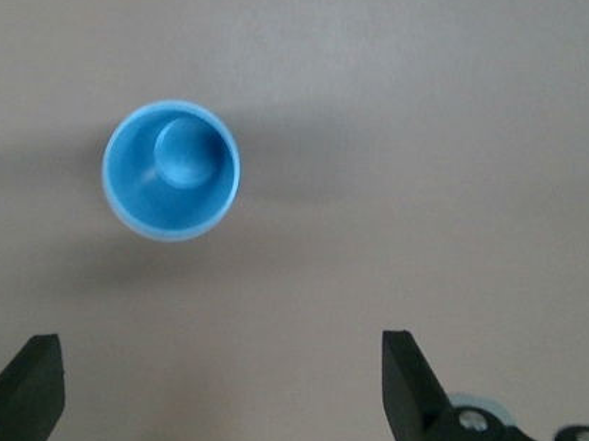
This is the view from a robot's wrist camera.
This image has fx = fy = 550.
Q1. lateral delta fingertips to the blue cup at pixel (171, 157)
(in cm) Format: JSON Count right as positive.
A1. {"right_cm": -5.5}

Q2. how far forward along the gripper's axis is the blue cup at pixel (171, 157) relative to the finger tips
(in cm) Format: JSON
A2. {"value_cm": 27.7}

Q3. I want to point straight at the blue cup at pixel (171, 157). In my camera view, up or down? Format: JSON
A3. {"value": "up"}

